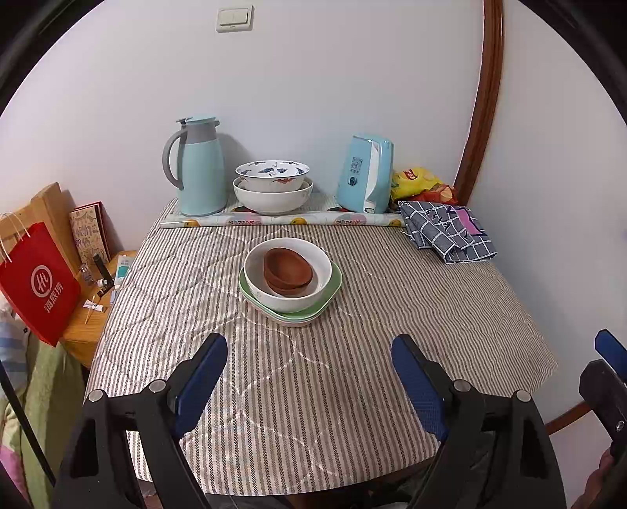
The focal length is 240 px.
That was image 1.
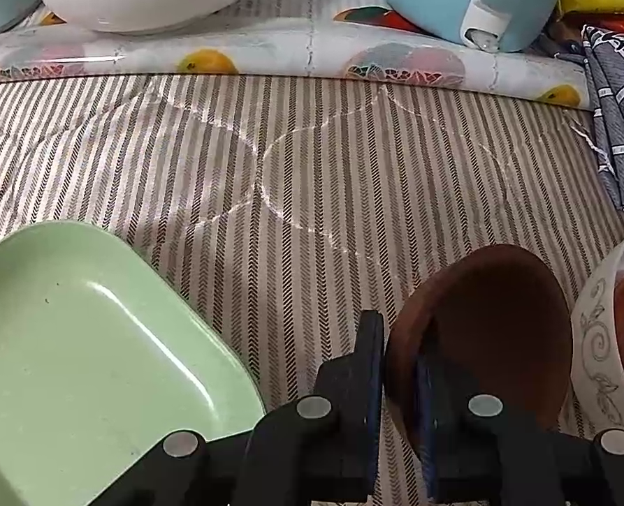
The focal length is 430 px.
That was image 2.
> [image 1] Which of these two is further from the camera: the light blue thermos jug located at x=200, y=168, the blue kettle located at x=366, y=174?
blue kettle
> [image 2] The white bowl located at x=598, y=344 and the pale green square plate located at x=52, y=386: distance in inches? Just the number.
8.9
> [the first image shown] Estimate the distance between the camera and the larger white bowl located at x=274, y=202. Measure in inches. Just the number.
19.6
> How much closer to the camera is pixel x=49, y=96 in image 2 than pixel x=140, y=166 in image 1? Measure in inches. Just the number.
11.6
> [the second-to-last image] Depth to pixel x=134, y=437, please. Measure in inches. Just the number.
7.4
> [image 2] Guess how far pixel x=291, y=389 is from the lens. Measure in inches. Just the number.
7.1
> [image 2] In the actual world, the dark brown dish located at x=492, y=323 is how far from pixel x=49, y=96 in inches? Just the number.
11.2
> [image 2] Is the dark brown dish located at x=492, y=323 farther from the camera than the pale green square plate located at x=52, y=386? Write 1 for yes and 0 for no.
0
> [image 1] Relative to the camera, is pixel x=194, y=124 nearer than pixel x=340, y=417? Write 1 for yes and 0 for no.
0
